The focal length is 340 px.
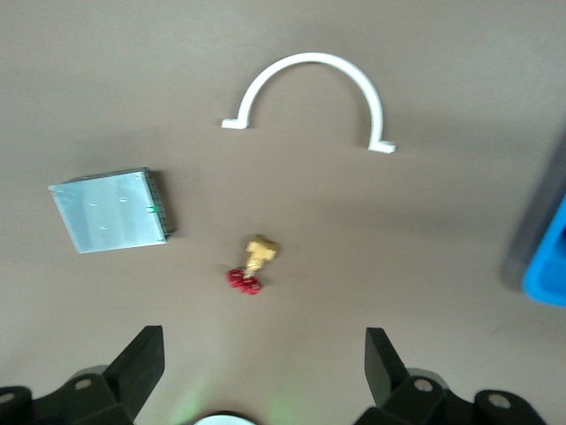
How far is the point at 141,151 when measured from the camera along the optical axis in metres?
0.44

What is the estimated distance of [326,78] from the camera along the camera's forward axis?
39.0cm

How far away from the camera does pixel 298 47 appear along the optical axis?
380 millimetres

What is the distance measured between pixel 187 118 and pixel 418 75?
27.4 centimetres

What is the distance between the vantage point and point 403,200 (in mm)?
435

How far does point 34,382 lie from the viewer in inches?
24.64

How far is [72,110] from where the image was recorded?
0.43 m

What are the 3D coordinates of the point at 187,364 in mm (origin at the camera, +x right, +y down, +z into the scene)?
(-167, 250, 576)

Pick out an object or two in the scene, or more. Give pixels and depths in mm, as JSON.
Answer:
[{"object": "red handle", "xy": [245, 282], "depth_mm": 467}, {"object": "white curved clip", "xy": [311, 57], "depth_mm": 362}, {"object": "small grey metal box", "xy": [110, 210], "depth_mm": 438}]

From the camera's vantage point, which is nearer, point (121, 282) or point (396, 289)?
point (396, 289)

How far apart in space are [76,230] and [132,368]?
403 millimetres

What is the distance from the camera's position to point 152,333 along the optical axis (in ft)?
0.46

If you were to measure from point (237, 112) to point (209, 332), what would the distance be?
0.34m

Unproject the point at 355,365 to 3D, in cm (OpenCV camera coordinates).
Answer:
(11.0, 23.7, 54.3)

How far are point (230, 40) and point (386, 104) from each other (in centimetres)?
19.2

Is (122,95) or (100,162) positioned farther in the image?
(100,162)

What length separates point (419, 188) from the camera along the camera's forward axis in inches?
16.81

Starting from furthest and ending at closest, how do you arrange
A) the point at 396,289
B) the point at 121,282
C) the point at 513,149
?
1. the point at 121,282
2. the point at 396,289
3. the point at 513,149
